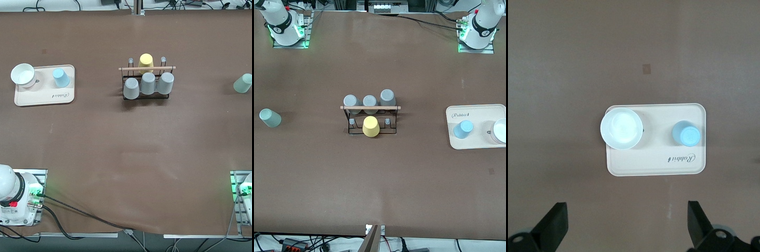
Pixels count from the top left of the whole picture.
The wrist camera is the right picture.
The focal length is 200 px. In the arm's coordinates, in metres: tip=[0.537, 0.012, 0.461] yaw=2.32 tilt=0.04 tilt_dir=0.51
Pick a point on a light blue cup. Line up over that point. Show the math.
Light blue cup: at (686, 133)
Going straight down, the gripper lands at: (639, 131)
Offset right in the picture: about 0.125 m
Offset up in the picture: about 0.002 m
Picture right, in the arm's axes = (cos(yaw), sin(yaw)) = (cos(2.32), sin(2.32)) = (-0.681, 0.732)
Picture up, in the arm's axes = (-sin(yaw), cos(yaw)) = (-0.732, -0.681)
Move = offset right * picture right + offset up * picture up = 0.125 * (-0.681, 0.732) + 0.002 * (-0.732, -0.681) = (-0.087, 0.090) m
New position = tip + move = (0.537, 0.012) + (-0.087, 0.090) = (0.450, 0.102) m
Length of the move = sqrt((-0.087)^2 + 0.090^2) = 0.125 m
Lined up before the move (within 0.02 m)? 0.125 >= 0.02, so no
